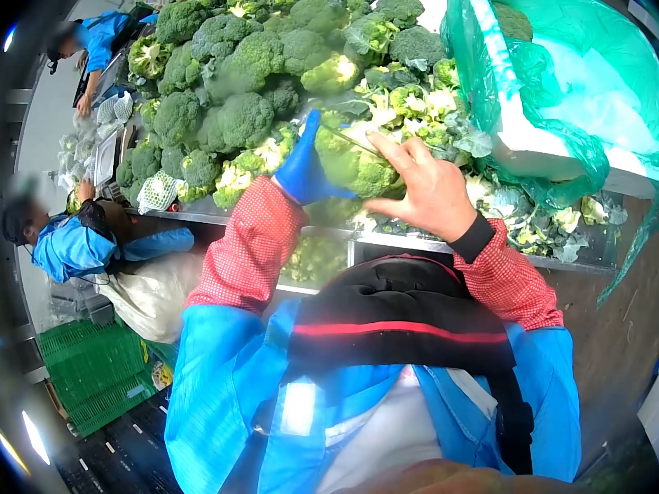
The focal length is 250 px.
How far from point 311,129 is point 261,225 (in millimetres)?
139

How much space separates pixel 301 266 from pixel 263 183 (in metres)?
1.016

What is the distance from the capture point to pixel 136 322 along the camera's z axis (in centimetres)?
90.4

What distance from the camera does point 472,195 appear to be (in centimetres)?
40.7

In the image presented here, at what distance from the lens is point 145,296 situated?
3.061ft

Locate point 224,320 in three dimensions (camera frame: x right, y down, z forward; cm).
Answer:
(-11.9, 8.3, 26.1)

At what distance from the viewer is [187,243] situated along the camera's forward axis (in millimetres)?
1081

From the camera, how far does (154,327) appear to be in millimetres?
916

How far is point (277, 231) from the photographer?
322 mm

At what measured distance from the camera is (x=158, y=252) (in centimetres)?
98.6

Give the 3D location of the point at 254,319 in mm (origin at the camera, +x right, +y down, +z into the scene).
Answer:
(-95, 91, 301)

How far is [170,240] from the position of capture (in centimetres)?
99.5

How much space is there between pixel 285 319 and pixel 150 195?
69.3 centimetres

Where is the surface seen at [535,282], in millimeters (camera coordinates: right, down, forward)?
(249, 44, 229)

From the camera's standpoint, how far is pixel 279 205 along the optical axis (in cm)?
31.4
